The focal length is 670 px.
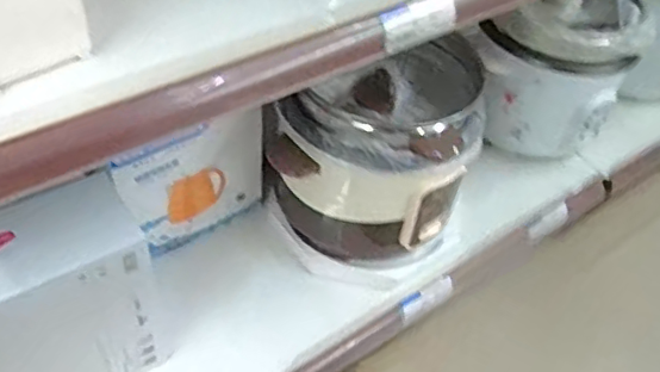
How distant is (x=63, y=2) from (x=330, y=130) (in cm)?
35.4

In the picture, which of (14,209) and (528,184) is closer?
(14,209)

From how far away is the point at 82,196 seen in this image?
0.656m

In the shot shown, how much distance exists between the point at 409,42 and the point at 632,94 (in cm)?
84.6

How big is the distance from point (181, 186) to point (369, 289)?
29.2 centimetres

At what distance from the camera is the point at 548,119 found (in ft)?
3.449

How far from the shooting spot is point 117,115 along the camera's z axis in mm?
492

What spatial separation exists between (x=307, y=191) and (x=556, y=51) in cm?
44.2

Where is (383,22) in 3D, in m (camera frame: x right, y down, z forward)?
(0.049, -0.151, 0.620)

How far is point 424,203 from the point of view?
833mm

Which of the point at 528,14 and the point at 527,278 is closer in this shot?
the point at 528,14

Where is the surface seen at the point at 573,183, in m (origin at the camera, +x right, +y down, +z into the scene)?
(0.391, -0.005, 1.080)

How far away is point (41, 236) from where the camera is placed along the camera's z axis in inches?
24.54

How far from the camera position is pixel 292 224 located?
0.972 meters

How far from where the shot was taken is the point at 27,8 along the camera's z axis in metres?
0.475

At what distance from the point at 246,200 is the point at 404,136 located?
0.949ft

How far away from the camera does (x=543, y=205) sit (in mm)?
1053

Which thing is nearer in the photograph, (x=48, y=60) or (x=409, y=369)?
(x=48, y=60)

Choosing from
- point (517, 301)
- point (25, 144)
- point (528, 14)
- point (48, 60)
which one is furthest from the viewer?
point (517, 301)

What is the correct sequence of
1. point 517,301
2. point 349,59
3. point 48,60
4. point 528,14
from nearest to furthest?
point 48,60, point 349,59, point 528,14, point 517,301

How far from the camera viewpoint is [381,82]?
0.857 m

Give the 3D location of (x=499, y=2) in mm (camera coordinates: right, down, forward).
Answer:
(179, -192, 707)

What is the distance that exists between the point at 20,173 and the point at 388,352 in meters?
0.763
